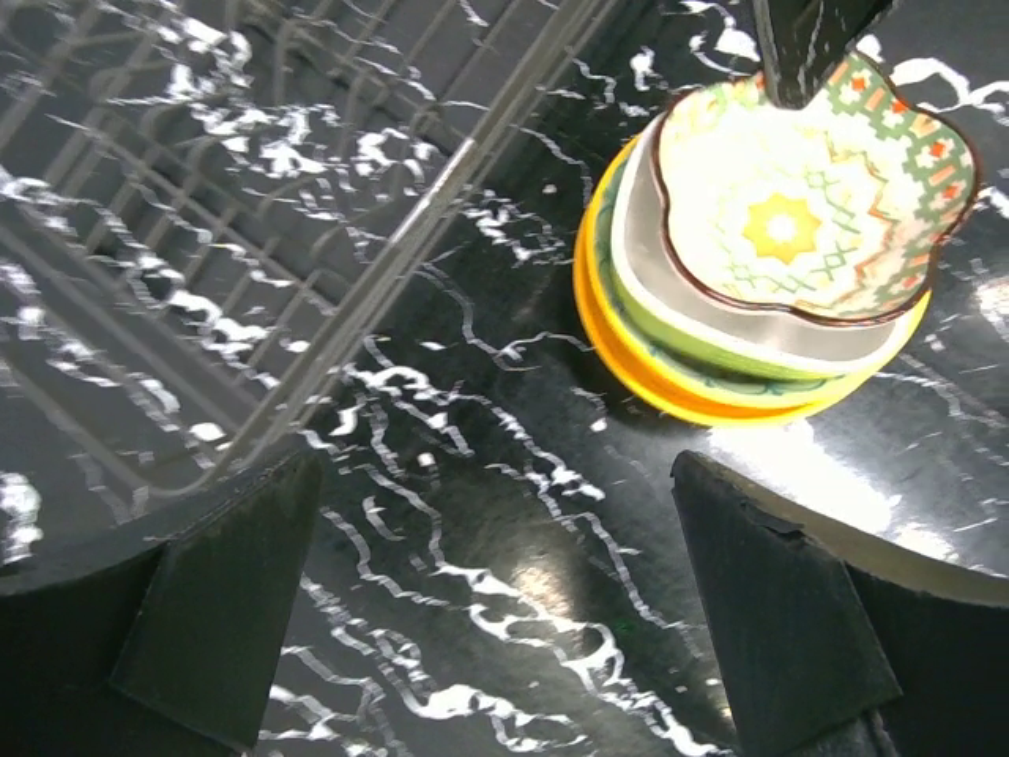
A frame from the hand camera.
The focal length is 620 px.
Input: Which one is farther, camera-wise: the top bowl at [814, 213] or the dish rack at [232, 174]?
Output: The dish rack is farther.
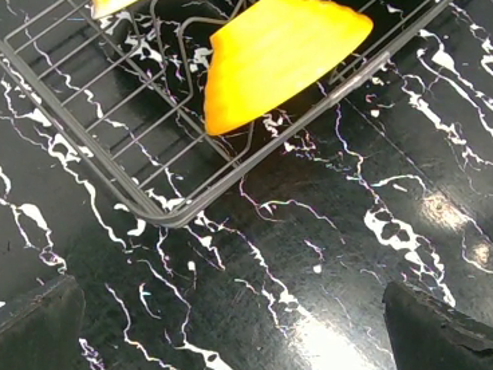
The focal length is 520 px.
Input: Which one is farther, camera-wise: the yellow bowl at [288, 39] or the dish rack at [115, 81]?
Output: The dish rack is farther.
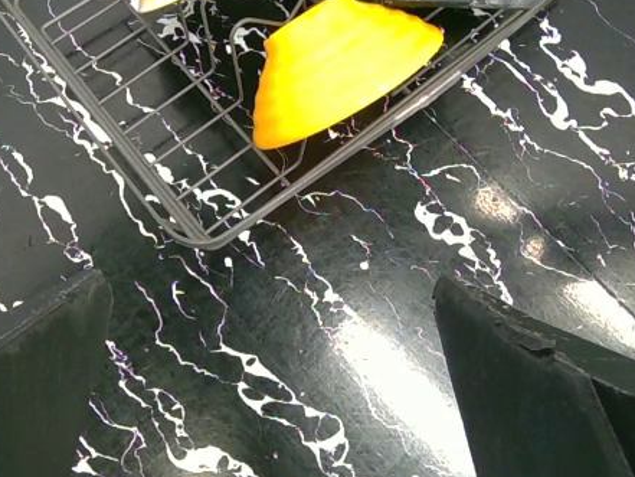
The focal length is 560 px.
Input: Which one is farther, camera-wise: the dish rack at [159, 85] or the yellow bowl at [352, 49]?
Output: The dish rack is farther.
